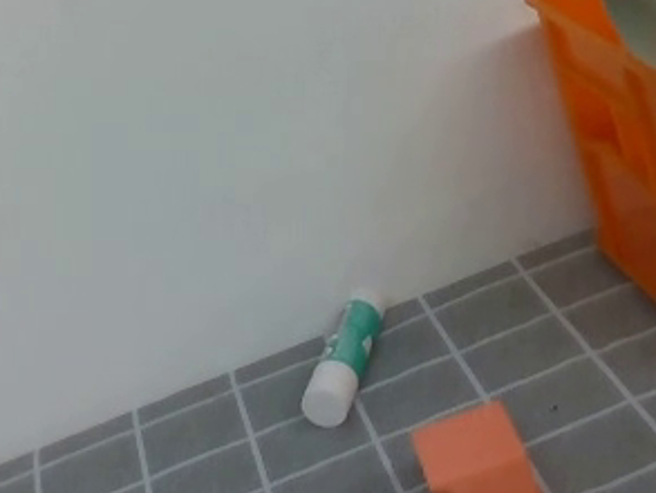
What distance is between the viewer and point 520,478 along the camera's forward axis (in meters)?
0.482

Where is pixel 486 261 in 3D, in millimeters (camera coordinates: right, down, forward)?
(79, 7, 675)

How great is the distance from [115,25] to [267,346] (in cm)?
18.0

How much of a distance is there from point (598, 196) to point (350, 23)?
0.137 meters

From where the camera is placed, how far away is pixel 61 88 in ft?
1.942

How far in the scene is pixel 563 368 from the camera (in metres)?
0.581

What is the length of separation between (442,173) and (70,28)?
0.190 metres

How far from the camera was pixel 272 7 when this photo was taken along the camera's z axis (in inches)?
23.48

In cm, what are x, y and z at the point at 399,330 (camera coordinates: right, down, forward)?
(3.4, 4.0, 65.2)

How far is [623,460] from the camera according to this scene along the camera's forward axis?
1.702ft

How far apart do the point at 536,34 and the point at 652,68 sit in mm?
154

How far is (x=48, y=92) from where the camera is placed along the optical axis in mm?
592

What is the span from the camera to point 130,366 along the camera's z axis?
0.658 meters

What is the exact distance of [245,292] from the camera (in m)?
0.654

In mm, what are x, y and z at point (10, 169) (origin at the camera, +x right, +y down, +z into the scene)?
(-143, -35, 603)

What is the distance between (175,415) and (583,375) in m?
0.197

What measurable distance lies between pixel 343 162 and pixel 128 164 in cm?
10.1

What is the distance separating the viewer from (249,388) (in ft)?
2.134
